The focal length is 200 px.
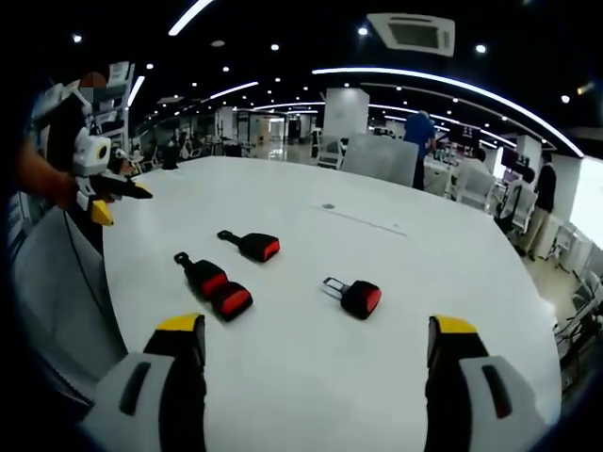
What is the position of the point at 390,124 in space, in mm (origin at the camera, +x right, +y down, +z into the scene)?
(2631, -3399, 5348)

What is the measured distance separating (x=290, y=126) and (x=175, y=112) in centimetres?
385.6

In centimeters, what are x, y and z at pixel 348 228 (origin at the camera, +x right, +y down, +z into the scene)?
(9.8, -0.6, 48.6)

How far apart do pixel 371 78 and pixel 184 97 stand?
5620mm

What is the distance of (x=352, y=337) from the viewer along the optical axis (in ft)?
0.73

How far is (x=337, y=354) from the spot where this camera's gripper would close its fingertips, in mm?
117

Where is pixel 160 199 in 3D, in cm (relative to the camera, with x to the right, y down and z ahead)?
(-58.6, -12.6, 62.6)

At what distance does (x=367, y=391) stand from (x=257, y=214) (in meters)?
0.48

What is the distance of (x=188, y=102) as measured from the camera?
14.997 ft

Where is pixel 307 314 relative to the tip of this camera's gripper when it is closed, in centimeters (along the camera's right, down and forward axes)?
(-0.5, 5.2, 12.8)

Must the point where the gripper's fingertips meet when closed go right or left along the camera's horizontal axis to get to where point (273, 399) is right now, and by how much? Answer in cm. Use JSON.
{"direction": "left", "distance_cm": 3.9}

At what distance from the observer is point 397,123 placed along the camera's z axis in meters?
5.28

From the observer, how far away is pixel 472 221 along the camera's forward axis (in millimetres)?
635

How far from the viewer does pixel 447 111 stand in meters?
4.07

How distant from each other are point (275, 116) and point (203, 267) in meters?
6.68

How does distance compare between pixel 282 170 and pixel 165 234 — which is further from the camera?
pixel 282 170

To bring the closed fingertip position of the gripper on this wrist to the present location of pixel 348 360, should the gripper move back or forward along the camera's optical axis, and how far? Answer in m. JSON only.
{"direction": "forward", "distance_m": 0.067}

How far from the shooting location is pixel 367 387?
0.524 ft

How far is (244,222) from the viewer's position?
47.9 cm

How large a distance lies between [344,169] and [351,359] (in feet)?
3.74

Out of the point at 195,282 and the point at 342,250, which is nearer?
the point at 195,282

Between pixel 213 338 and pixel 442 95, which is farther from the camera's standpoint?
pixel 442 95

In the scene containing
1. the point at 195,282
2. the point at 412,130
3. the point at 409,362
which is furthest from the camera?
the point at 412,130

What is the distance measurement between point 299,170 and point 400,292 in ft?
3.00

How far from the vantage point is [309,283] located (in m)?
0.31

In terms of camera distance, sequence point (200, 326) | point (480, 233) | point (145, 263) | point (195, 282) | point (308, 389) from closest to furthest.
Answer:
1. point (200, 326)
2. point (308, 389)
3. point (195, 282)
4. point (145, 263)
5. point (480, 233)

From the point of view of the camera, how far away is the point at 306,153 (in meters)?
5.27
